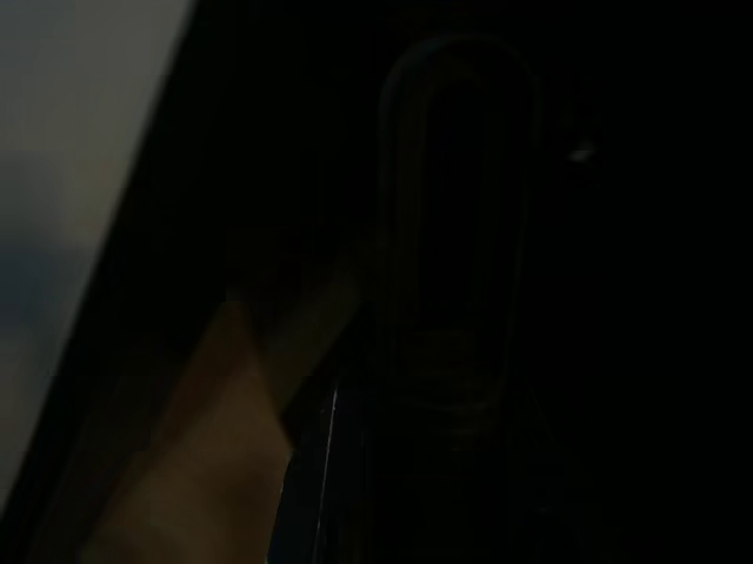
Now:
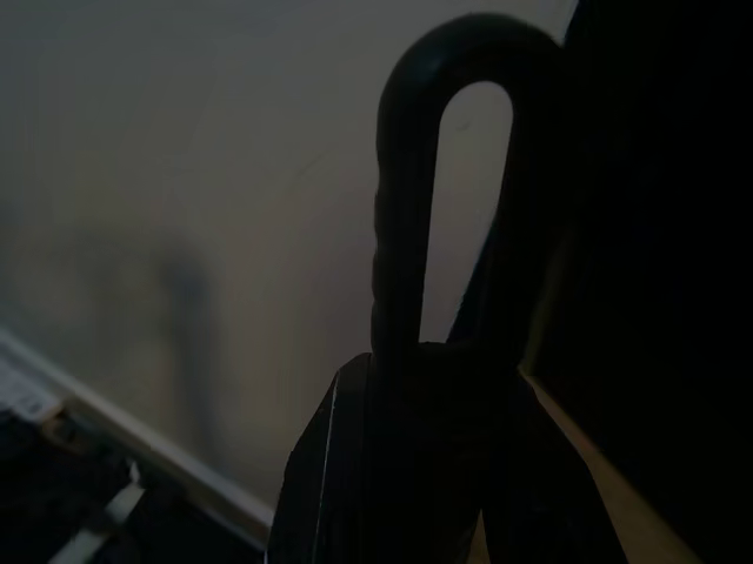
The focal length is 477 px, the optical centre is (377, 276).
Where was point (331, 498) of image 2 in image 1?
on the gripper
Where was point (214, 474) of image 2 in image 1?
out of view
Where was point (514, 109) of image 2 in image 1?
on the gripper
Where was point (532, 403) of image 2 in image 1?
on the gripper
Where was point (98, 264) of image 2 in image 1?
out of view
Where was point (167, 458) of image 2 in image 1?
out of view
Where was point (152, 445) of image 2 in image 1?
out of view
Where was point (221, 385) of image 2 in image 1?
out of view
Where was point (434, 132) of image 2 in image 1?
on the gripper
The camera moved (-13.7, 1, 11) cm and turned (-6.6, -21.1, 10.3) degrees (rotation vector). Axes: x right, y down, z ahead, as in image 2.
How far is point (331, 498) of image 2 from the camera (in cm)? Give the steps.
Match in image 1: it moves with the camera, so can't triangulate
Depth: about 6.4 cm
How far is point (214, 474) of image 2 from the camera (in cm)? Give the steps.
Match in image 1: out of view, so can't triangulate
Depth: about 52.2 cm
